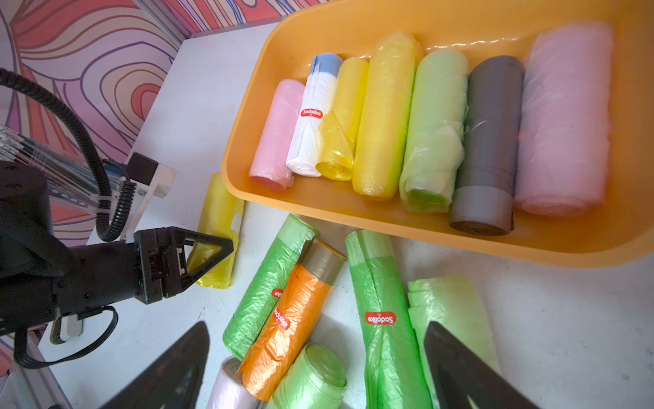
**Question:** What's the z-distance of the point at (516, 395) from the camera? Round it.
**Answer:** 6 cm

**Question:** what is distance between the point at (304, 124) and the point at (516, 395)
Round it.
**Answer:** 27 cm

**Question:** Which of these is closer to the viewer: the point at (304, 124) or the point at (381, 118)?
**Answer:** the point at (381, 118)

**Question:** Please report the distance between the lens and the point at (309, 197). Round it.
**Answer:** 30 cm

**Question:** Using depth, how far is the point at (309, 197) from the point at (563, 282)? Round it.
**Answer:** 25 cm

